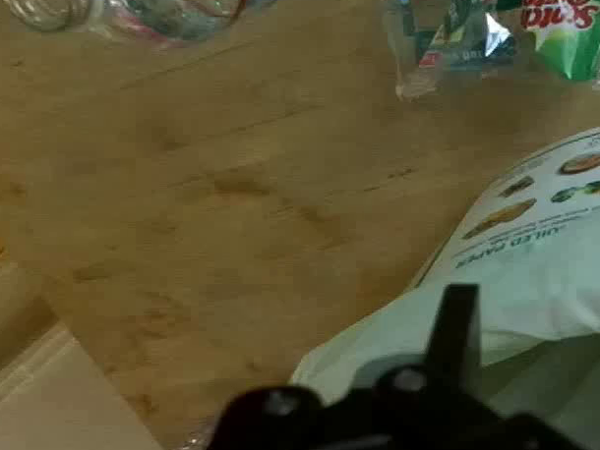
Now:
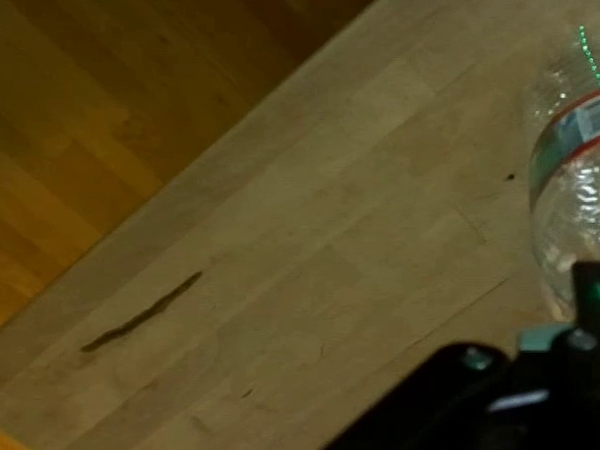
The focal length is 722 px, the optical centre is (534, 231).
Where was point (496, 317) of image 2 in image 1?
[227, 77]
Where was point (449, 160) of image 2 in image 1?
out of view
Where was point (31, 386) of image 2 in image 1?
out of view
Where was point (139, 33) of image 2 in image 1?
out of view
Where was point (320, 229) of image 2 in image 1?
out of view
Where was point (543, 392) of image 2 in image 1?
on the gripper
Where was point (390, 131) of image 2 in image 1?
out of view
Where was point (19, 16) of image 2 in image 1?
out of view
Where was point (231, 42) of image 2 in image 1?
out of view
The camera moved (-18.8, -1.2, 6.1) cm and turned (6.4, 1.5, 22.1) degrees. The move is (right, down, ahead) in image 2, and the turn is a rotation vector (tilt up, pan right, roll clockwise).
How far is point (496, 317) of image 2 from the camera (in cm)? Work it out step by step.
Match in image 1: (227, 77)
Lens distortion: small
With the camera's turn undone = (227, 77) rotated by (-6.4, -1.5, -22.1) degrees = (187, 286)
Shift in x = 187 − 496 = -309 px
Pixels from centre = 187 − 534 = -347 px
Depth = (focal length × move right − pixels from centre × move ahead) / shift = (722 × (-18.8) − (-347) × 6.1) / (-309) = (-13573.6 − (-2116.7)) / (-309) = -11456.9 / (-309) = 37.1 cm
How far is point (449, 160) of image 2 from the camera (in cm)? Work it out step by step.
Match in image 1: out of view, so can't triangulate
Depth by eye ≈ 33.1 cm
